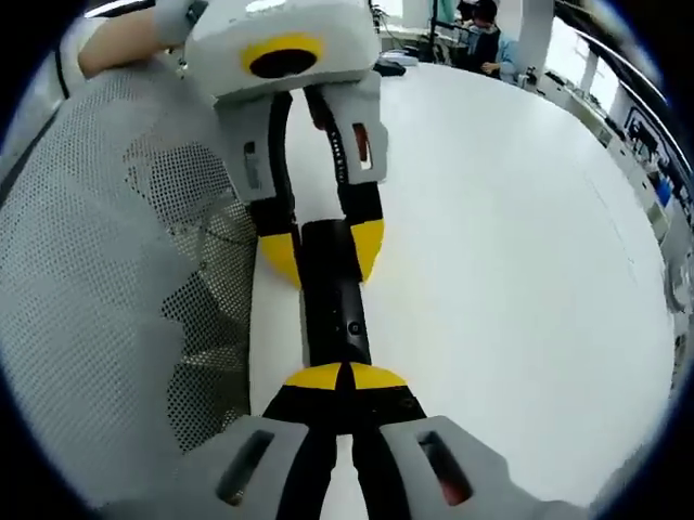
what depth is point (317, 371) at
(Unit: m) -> 0.09
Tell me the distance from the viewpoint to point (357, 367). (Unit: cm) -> 10
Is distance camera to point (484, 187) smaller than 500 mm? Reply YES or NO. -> YES.
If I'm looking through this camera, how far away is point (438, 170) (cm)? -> 22
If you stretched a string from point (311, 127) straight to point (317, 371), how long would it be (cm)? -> 29
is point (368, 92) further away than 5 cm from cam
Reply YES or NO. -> YES.
